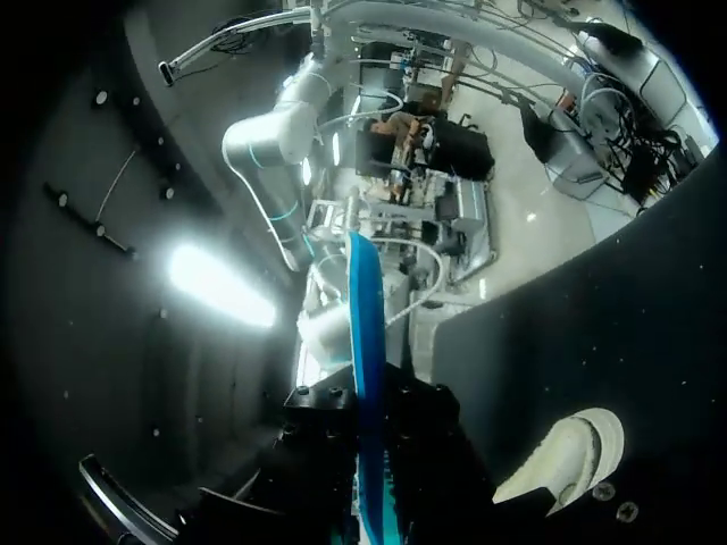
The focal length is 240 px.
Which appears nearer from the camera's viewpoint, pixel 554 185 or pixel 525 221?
pixel 554 185

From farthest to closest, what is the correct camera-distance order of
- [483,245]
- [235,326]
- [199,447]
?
1. [235,326]
2. [199,447]
3. [483,245]

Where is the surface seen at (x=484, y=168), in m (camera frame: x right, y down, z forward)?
(1.006, -0.987, 1.788)

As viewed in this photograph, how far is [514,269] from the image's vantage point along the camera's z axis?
4.554 ft

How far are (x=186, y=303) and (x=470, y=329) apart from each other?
311.9cm

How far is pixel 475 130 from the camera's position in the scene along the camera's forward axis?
6.724ft

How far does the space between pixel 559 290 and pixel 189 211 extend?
310.8 centimetres

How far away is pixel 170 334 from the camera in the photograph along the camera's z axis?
2.030 metres

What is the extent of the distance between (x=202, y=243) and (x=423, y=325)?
2765mm

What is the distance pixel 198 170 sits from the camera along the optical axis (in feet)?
5.976

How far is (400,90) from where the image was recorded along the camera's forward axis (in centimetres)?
352.3

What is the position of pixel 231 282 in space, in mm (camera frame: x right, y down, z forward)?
(-1664, 24, 2524)

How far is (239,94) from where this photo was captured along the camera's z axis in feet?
7.604

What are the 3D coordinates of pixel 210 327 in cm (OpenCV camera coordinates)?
(-238.3, 70.7, 295.5)

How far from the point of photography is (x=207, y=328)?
2870 millimetres

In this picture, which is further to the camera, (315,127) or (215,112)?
(215,112)

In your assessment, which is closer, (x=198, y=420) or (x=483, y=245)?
(x=483, y=245)

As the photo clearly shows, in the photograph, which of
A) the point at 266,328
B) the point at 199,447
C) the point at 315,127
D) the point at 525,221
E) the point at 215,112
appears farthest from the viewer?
the point at 266,328

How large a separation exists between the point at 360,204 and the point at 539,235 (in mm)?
1403

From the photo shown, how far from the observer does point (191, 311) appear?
7.956 feet

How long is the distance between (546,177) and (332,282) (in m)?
1.376

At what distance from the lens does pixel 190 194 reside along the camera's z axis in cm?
206.3

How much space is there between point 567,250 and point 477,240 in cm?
98.8
